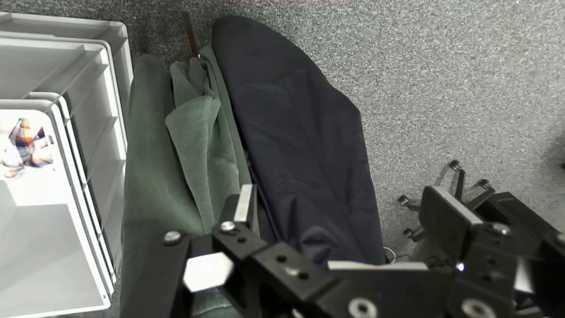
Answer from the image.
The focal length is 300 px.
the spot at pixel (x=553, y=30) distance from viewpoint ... 57 in
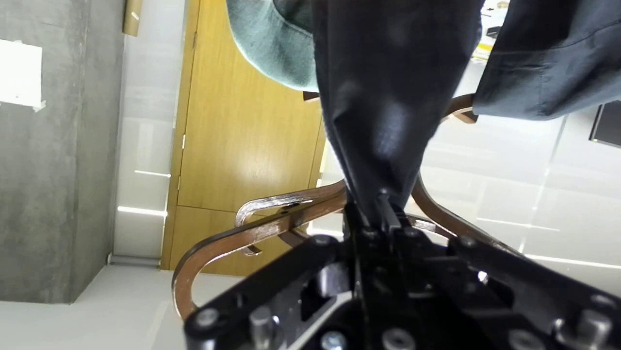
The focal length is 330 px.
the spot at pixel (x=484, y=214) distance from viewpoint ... 115 in
